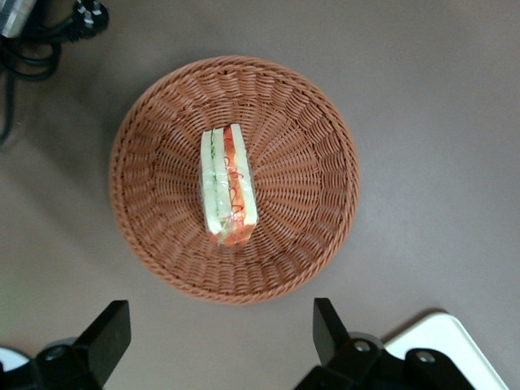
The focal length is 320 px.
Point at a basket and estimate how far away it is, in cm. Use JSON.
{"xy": [313, 146], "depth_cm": 40.8}
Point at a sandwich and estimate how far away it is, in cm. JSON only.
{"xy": [227, 186], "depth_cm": 32.5}
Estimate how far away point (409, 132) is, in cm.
41.6
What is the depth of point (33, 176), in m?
0.417
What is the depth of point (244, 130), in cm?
39.8
